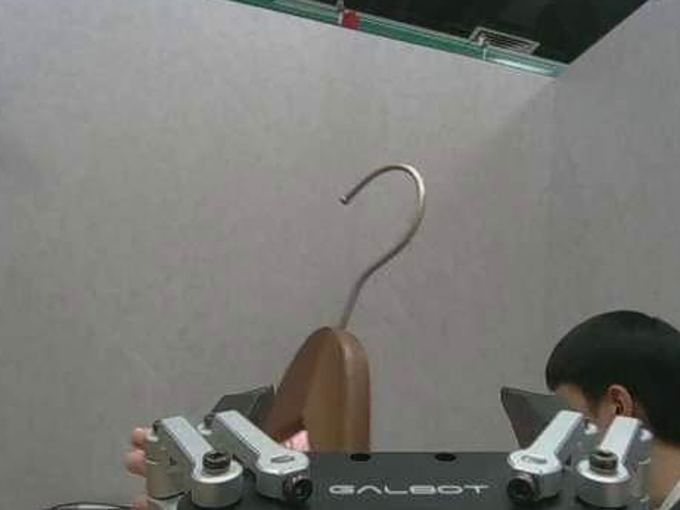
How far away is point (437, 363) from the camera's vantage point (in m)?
1.704

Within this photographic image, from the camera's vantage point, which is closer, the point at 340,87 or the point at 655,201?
the point at 655,201

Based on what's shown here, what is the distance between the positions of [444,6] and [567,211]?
130.59 inches

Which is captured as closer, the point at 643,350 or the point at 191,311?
the point at 643,350

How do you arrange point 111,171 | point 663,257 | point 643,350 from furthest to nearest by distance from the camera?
point 111,171 → point 663,257 → point 643,350

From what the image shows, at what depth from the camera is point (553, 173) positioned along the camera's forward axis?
1.866 meters

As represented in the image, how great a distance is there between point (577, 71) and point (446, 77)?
410 mm

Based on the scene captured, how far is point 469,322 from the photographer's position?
5.736 ft

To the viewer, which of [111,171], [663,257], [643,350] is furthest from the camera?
[111,171]

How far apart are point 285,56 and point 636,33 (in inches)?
39.29

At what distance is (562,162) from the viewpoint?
1.826 metres

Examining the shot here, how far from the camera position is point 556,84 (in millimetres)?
1880

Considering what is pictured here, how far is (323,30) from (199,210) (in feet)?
2.188

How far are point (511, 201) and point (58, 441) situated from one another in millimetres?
1470

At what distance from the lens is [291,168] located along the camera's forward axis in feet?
5.607

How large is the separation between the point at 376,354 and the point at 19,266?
3.216 feet

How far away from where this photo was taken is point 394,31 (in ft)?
11.209

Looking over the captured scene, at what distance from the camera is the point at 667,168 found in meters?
1.370

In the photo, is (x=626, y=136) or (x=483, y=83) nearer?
(x=626, y=136)

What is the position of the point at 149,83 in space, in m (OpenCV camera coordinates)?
(-0.537, -0.487, 1.661)

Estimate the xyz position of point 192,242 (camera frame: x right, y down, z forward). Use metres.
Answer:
(-0.405, -0.035, 1.612)

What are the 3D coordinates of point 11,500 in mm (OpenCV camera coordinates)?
(-804, 602, 1415)

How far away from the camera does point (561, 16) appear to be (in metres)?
4.758
